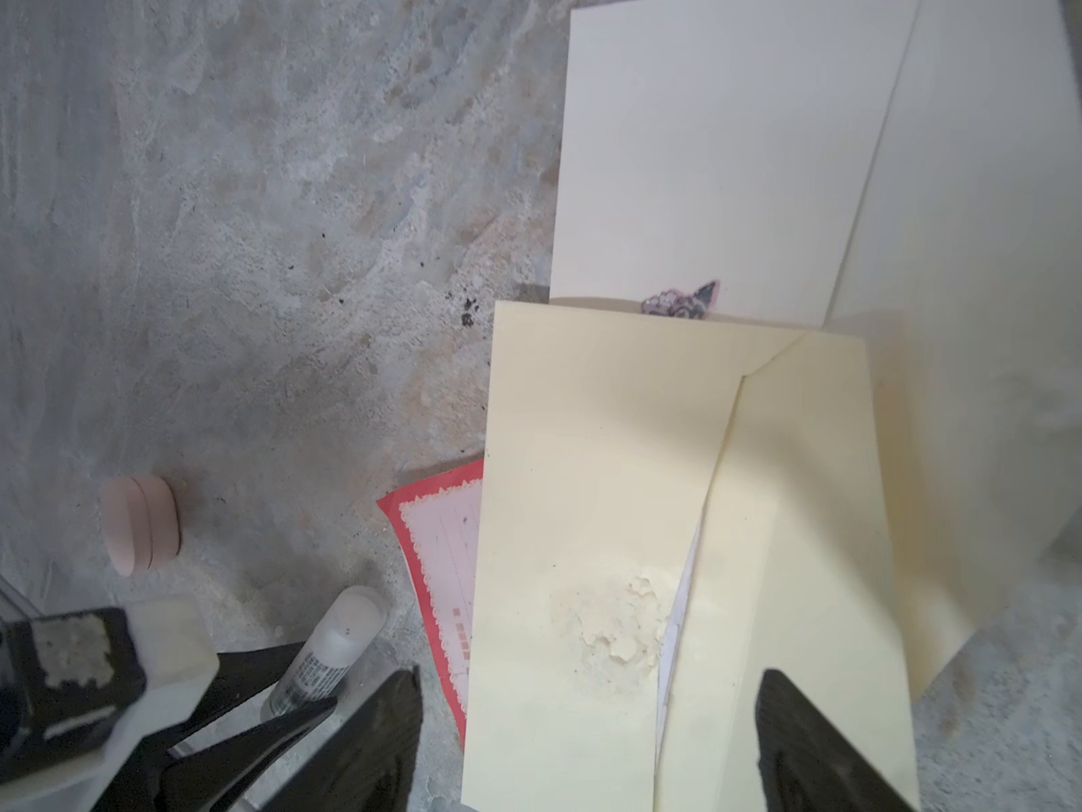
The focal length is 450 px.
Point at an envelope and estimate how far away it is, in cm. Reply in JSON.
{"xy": [656, 424], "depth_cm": 16.4}
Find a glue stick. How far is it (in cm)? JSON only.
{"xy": [349, 624], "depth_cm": 22.1}
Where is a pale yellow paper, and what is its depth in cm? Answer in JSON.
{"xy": [610, 398], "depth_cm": 17.0}
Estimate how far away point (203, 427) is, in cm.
28.2
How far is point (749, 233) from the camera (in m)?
0.146
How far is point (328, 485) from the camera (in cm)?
24.1
